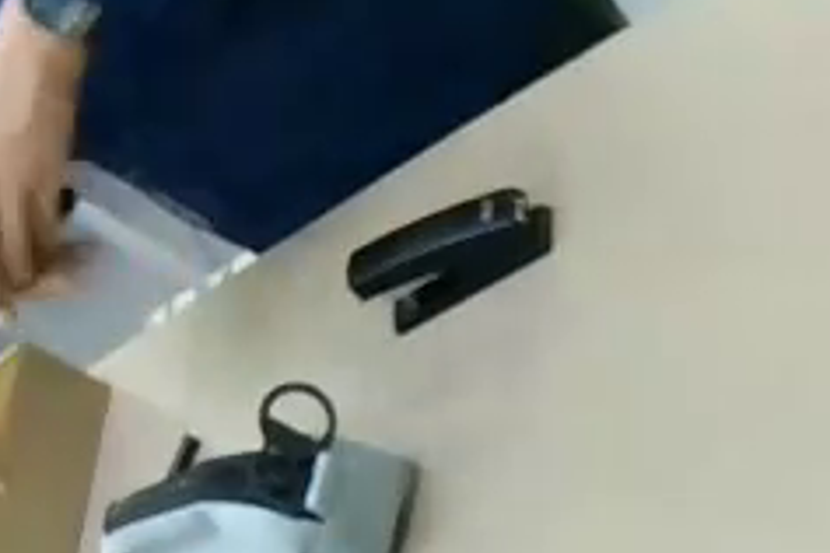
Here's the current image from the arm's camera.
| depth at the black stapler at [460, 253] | 695 mm |
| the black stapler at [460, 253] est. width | 50 mm |
